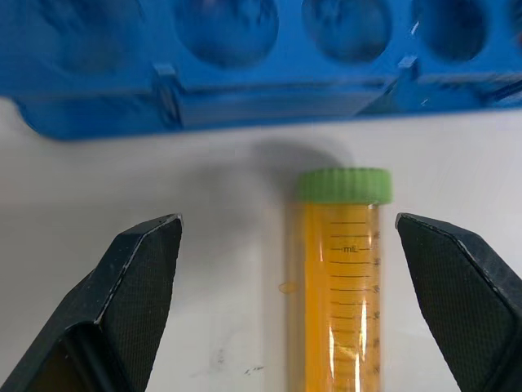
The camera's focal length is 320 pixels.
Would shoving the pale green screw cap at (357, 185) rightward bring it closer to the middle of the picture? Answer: no
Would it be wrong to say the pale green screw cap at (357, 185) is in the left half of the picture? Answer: yes
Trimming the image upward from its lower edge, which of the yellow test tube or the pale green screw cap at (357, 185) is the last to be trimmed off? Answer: the pale green screw cap
